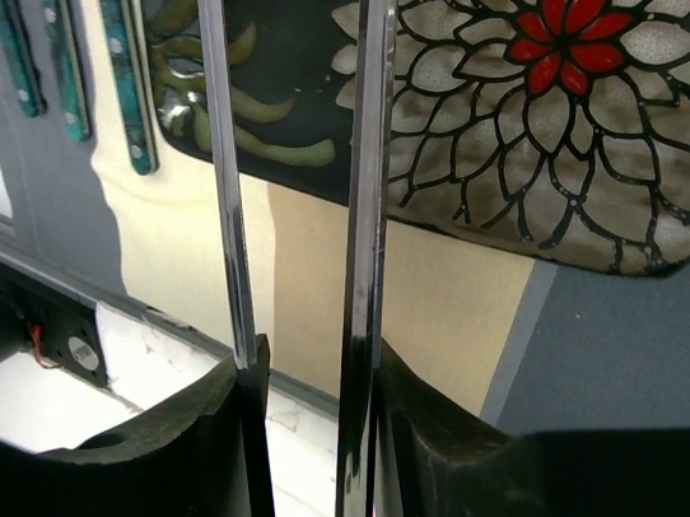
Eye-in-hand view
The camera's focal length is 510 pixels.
Input: Does the photo show a plate? (yes/no)
Output: yes
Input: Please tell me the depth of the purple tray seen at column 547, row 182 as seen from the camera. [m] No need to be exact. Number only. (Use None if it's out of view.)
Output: None
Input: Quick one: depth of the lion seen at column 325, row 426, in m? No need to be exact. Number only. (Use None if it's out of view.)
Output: None
Input: How much distance separates the camera from the spot at column 643, row 66, in m? No need to be exact. Number only.
Output: 0.13
Input: Tell me which of the spot at column 117, row 55 and the spot at column 606, row 172 is more distant from the lens.
Output: spot at column 117, row 55
